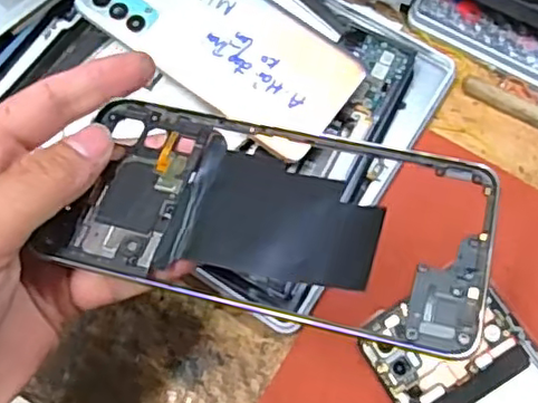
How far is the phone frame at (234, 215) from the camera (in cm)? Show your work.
Endpoints: (43, 223), (484, 310)
True size ≈ 16.2 cm
Size in pixels = √((484 − 43)² + (310 − 223)²) = 449 px
Focal length ≈ 670 px
Depth = focal length × true size ÷ size in pixels = 670 × 16.2 ÷ 449 = 24.2 cm
